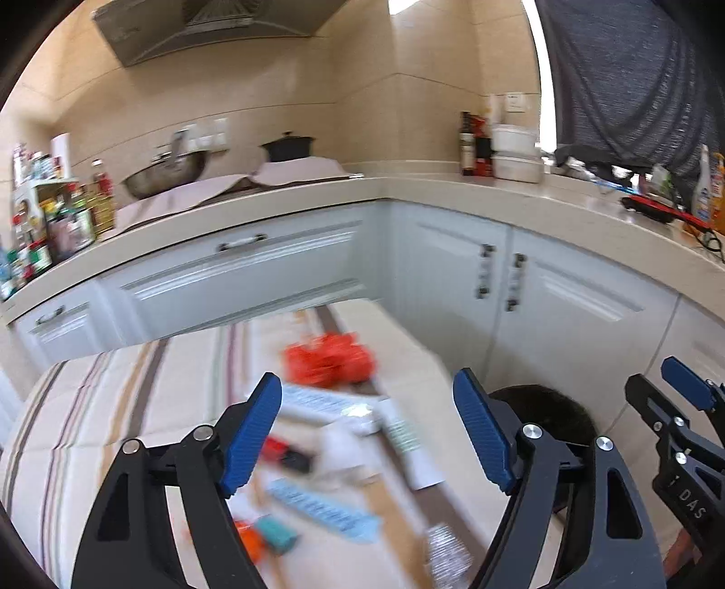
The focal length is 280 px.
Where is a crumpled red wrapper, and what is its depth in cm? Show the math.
Position in the image: (329, 360)
Opposite edges: (284, 369), (371, 352)
Size in pixels = √((371 − 284)² + (369 − 352)²) = 89 px
Physical size ≈ 9.1 cm
Depth = focal length × physical size / size in pixels = 280 × 9.1 / 89 = 28.6 cm
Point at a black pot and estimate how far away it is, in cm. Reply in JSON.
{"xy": [288, 147], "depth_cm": 77.9}
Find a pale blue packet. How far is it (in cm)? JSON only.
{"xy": [324, 510], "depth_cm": 16.0}
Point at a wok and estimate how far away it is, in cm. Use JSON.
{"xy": [166, 175], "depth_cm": 56.1}
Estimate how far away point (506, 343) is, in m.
0.542
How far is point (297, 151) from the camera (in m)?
0.796
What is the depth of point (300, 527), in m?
0.153
